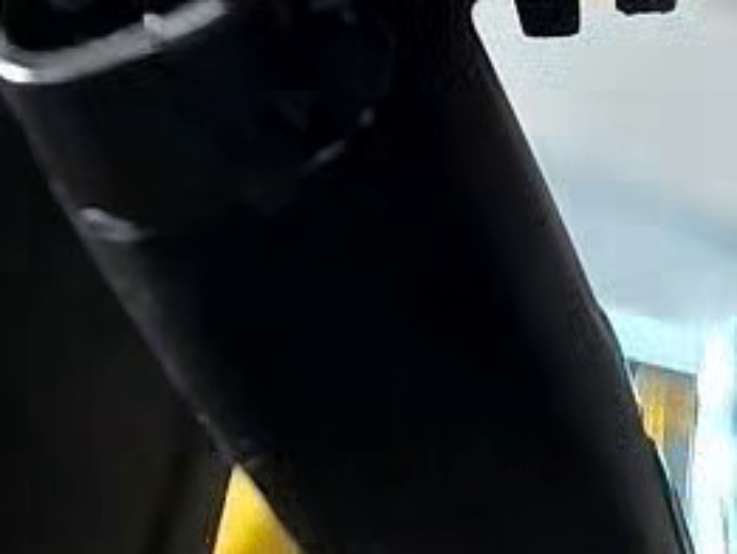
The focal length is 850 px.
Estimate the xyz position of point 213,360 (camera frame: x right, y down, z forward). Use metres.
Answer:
(-0.011, 0.006, 0.068)

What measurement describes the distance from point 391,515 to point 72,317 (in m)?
0.09

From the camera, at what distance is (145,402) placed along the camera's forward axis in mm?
146

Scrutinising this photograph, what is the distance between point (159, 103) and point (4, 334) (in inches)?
4.16

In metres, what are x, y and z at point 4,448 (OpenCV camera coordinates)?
(-0.056, 0.027, 0.155)

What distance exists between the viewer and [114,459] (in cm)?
15.3

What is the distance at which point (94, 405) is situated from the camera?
0.489ft

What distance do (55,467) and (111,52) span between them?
113mm

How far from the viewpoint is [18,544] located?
0.16m

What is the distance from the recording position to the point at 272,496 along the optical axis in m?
0.08

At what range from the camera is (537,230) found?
2.58 inches

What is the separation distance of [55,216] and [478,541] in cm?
9.4

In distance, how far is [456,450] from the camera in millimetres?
71

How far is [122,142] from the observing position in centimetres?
5.8

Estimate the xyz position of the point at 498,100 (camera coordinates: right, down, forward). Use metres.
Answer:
(0.010, -0.013, 0.064)

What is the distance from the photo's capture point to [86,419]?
15.0cm

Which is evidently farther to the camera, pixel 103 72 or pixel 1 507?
pixel 1 507

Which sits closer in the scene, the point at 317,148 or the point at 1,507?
the point at 317,148

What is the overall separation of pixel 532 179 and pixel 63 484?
0.380 feet
